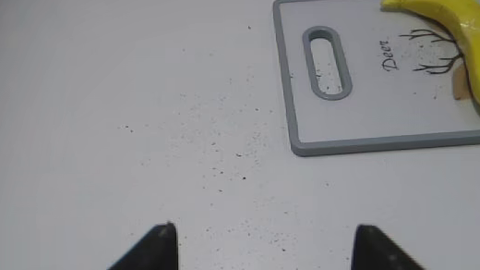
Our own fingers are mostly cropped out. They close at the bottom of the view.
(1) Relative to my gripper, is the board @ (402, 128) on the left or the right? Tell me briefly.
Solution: For the board @ (402, 128), it's right.
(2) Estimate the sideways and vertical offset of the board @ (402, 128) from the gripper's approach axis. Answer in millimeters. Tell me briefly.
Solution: Shift 129 mm right and 64 mm down.
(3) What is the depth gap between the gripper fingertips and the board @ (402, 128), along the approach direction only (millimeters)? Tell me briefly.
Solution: 288 mm ahead.
